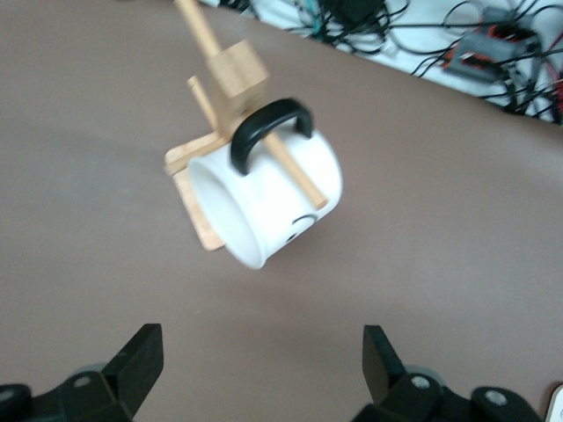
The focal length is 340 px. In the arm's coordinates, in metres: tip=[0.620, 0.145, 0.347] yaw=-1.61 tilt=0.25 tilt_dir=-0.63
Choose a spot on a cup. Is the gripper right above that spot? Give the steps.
Cup: pixel (263, 197)
Spot straight below the gripper: (246, 284)
Offset right in the image ≈ 0.005 m
Offset up in the image ≈ 0.080 m
Image right, in the arm's axes = (cos(yaw), sin(yaw)) = (cos(-1.61), sin(-1.61)) = (-0.039, -0.999)
Image up, in the arm's axes = (-sin(yaw), cos(yaw)) = (0.999, -0.039)
Move = offset right × image right + offset up × image up = 0.005 × (-0.039, -0.999) + 0.080 × (0.999, -0.039) = (0.080, -0.008) m
Target = tip + move = (0.620, 0.145) + (0.080, -0.008) = (0.700, 0.137) m
Distance to move = √(0.080² + (-0.008)²) = 0.080 m
Lined up (within 0.02 m)? 0.080 ≥ 0.02, so no
